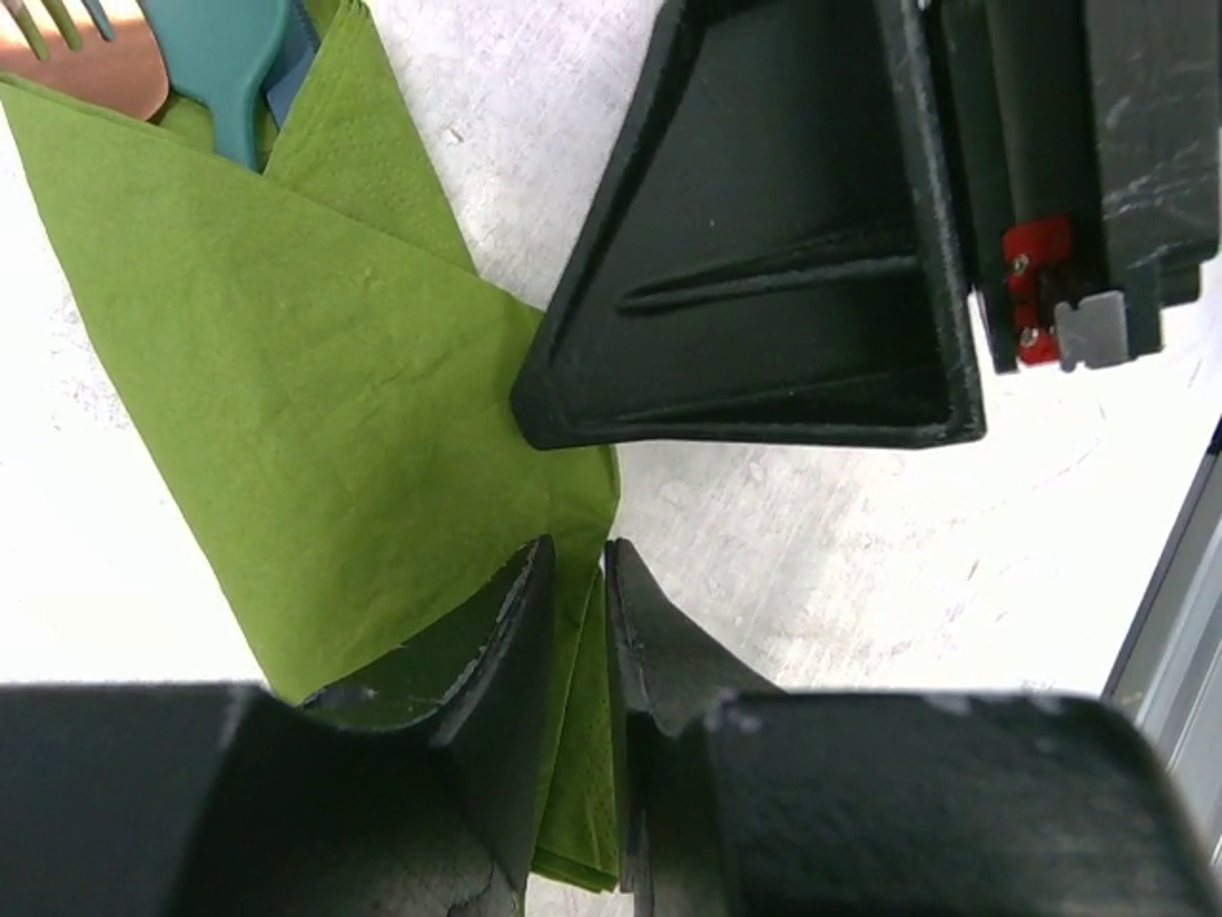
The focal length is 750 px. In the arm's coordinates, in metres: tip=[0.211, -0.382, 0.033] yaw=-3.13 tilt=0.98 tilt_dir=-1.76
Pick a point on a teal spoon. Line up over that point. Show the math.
Teal spoon: pixel (218, 42)
Going straight down, the gripper lands at: (578, 552)
Offset right in the image: about -0.071 m
Offset up in the image: about 0.096 m
Image right, in the arm's axes = (cos(yaw), sin(yaw)) = (cos(-3.13), sin(-3.13)) = (-1.000, -0.012)
Image up, in the arm's axes = (-sin(yaw), cos(yaw)) = (0.012, -1.000)
Move = offset right * image right + offset up * image up = -0.071 * (-1.000, -0.012) + 0.096 * (0.012, -1.000) = (0.072, -0.095) m
Target = tip + move = (0.211, -0.382) + (0.072, -0.095) = (0.283, -0.477) m
Length of the move = sqrt(0.072^2 + (-0.095)^2) = 0.119 m
Lined up before the move (within 0.02 m)? 0.119 >= 0.02, so no
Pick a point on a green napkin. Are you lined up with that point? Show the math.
Green napkin: pixel (312, 358)
Going straight down, the gripper lands at: (578, 552)
Offset right in the image: about -0.052 m
Offset up in the image: about 0.035 m
Image right, in the arm's axes = (cos(yaw), sin(yaw)) = (cos(-3.13), sin(-3.13)) = (-1.000, -0.012)
Image up, in the arm's axes = (-sin(yaw), cos(yaw)) = (0.012, -1.000)
Move = offset right * image right + offset up * image up = -0.052 * (-1.000, -0.012) + 0.035 * (0.012, -1.000) = (0.052, -0.034) m
Target = tip + move = (0.211, -0.382) + (0.052, -0.034) = (0.263, -0.416) m
Length of the move = sqrt(0.052^2 + (-0.034)^2) = 0.062 m
Lined up (within 0.02 m)? 0.062 >= 0.02, so no
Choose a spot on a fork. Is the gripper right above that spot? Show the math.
Fork: pixel (58, 46)
Going straight down, the gripper lands at: (578, 552)
Offset right in the image: about -0.099 m
Offset up in the image: about 0.093 m
Image right, in the arm's axes = (cos(yaw), sin(yaw)) = (cos(-3.13), sin(-3.13)) = (-1.000, -0.012)
Image up, in the arm's axes = (-sin(yaw), cos(yaw)) = (0.012, -1.000)
Move = offset right * image right + offset up * image up = -0.099 * (-1.000, -0.012) + 0.093 * (0.012, -1.000) = (0.100, -0.092) m
Target = tip + move = (0.211, -0.382) + (0.100, -0.092) = (0.311, -0.474) m
Length of the move = sqrt(0.100^2 + (-0.092)^2) = 0.136 m
Lined up (within 0.02 m)? 0.136 >= 0.02, so no
